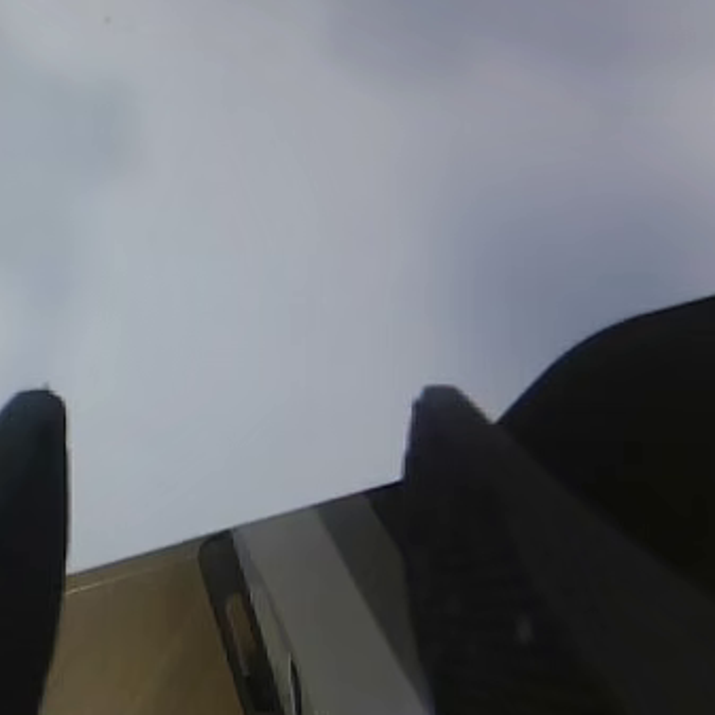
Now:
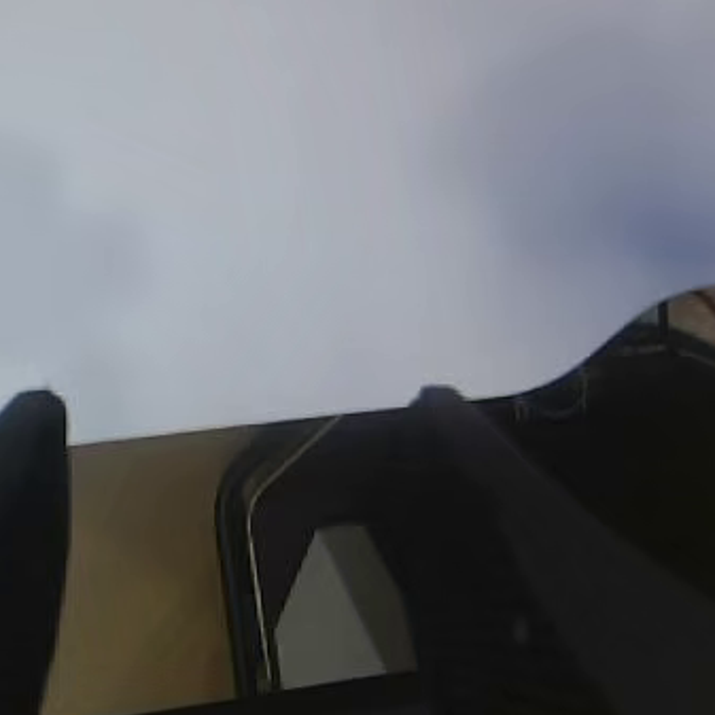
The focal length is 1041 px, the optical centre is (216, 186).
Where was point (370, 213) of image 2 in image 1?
[209, 298]
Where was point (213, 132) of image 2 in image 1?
[0, 235]
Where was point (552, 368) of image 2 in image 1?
hidden
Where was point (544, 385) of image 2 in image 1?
hidden
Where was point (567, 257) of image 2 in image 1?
[446, 309]
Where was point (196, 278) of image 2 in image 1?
hidden
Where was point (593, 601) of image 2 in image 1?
on the gripper
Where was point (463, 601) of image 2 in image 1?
on the gripper
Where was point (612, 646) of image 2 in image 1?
on the gripper
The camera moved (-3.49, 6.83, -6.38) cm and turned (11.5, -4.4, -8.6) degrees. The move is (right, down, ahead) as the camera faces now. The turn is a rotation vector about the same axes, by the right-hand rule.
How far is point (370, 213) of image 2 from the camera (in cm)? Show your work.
Same point in image 1: (209, 298)
Lens distortion: small
With the camera's turn undone = (209, 298) rotated by (-11.5, 4.4, 8.6) degrees = (257, 520)
Shift in y = 520 - 213 = 307 px
Pixels from centre = 520 - 186 = 334 px
Depth = (focal length * move down - pixels from centre * move ahead) / shift = (1041 * 6.83 - 334 * (-6.38)) / 307 = (7110.03 - (-2130.92)) / 307 = 9240.95 / 307 = 30.1 cm
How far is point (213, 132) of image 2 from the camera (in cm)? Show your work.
Same point in image 1: (0, 235)
Lens distortion: small
With the camera's turn undone = (0, 235) rotated by (-11.5, 4.4, 8.6) degrees = (57, 419)
Shift in y = 419 - 132 = 287 px
Pixels from centre = 419 - 186 = 233 px
Depth = (focal length * move down - pixels from centre * move ahead) / shift = (1041 * 6.83 - 233 * (-6.38)) / 287 = (7110.03 - (-1486.54)) / 287 = 8596.57 / 287 = 30.0 cm
